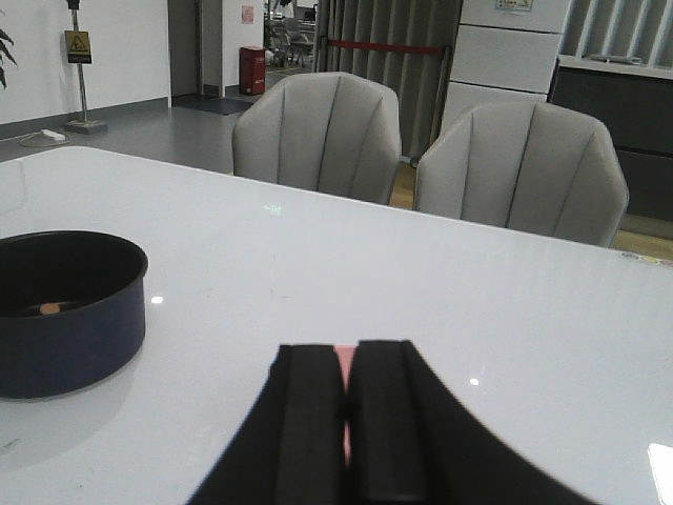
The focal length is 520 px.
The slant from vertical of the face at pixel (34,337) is 7 deg.
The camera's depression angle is 25 deg.
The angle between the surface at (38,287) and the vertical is 2 deg.
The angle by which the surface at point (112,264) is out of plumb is 0 deg.
